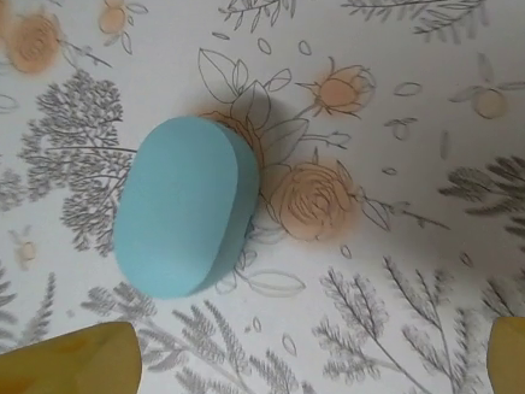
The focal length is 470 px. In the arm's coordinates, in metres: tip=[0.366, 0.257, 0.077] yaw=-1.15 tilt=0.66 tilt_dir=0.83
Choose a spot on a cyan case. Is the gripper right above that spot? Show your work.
Cyan case: pixel (187, 206)
Going straight down, the gripper lands at: (369, 301)
Error right in the image ~ -0.052 m
Error up in the image ~ 0.031 m
Image right, in the arm's axes = (cos(yaw), sin(yaw)) = (cos(-1.15), sin(-1.15)) = (0.408, -0.913)
Image up, in the arm's axes = (-sin(yaw), cos(yaw)) = (0.913, 0.408)
Move = error right * image right + error up * image up = -0.052 * (0.408, -0.913) + 0.031 * (0.913, 0.408) = (0.007, 0.060) m
Target = tip + move = (0.366, 0.257) + (0.007, 0.060) = (0.373, 0.317) m
Distance to move = sqrt(0.007**2 + 0.060**2) = 0.060 m
Lined up (within 0.02 m)? 0.060 >= 0.02, so no
